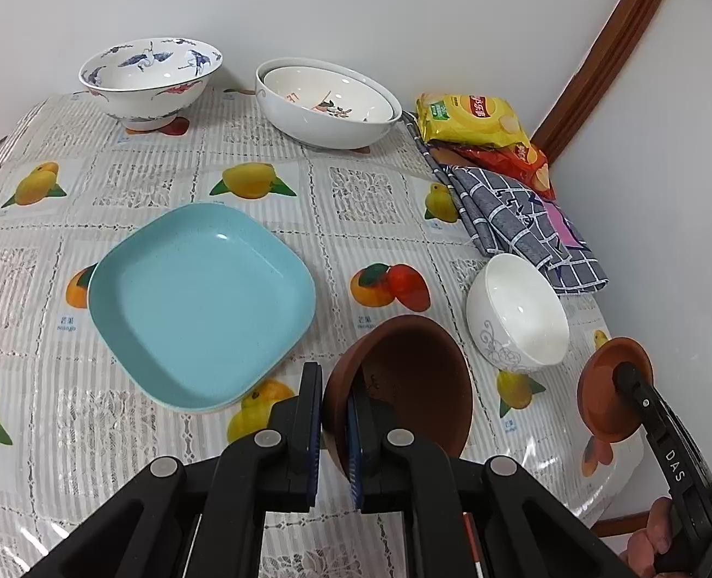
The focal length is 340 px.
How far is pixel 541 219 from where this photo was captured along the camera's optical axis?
1.475ft

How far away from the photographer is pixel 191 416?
0.19 metres

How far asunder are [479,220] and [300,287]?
260 mm

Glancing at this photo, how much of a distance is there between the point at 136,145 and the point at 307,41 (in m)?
0.29

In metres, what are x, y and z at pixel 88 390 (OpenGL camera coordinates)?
(-0.180, -0.070, -0.166)

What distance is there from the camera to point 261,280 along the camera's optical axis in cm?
24.6

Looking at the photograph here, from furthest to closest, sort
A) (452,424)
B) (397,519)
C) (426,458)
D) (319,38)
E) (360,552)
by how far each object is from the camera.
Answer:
(319,38) > (397,519) > (360,552) > (452,424) > (426,458)

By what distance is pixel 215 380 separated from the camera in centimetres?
20.0

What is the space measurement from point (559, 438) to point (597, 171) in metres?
0.56

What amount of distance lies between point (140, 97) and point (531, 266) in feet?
1.44

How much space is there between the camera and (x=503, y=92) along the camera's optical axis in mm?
536

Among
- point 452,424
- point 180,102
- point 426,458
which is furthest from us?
point 180,102

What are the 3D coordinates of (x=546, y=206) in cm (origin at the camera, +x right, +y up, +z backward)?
(31.5, 13.4, -47.6)

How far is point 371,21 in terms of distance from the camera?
0.38 m

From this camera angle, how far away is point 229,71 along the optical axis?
39.4 centimetres

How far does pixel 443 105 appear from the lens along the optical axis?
459mm

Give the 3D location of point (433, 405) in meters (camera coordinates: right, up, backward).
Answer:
(0.034, -0.050, -0.137)

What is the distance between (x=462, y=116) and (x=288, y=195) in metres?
0.32

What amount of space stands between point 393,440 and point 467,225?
0.37 meters

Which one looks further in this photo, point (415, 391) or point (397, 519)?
point (397, 519)

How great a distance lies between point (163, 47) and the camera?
0.31 meters

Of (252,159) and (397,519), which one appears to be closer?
(397,519)

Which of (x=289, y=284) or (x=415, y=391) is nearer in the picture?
(x=415, y=391)
